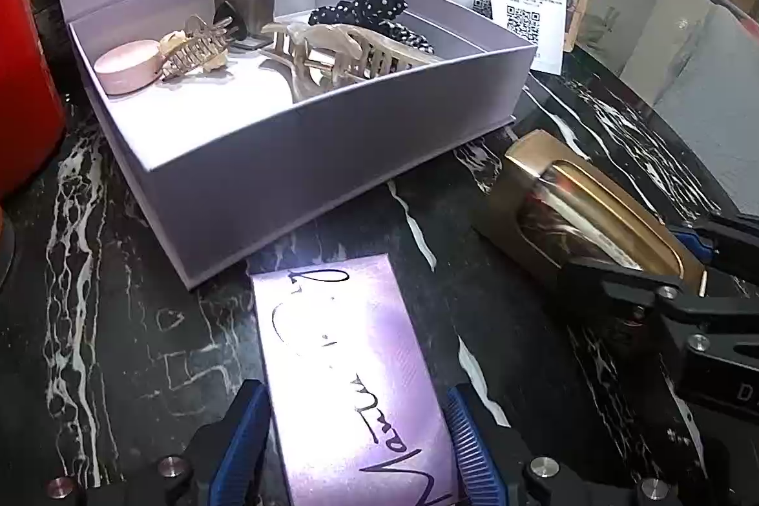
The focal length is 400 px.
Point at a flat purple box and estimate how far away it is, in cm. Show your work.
Location: (349, 367)
Endpoints: (272, 412), (430, 380)
Size in pixels = sqrt((430 - 272)^2 + (412 - 380)^2) = 161 px
Real size ≈ 4.7 cm
Distance from the camera = focal length * real size / size in pixels = 400 * 4.7 / 161 = 11.7 cm
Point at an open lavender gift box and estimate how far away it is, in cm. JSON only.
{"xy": [323, 160], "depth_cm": 14.5}
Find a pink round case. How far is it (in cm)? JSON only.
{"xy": [126, 66], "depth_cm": 19.3}
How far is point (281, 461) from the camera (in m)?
0.101
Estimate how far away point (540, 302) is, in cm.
15.7
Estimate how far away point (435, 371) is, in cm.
13.7
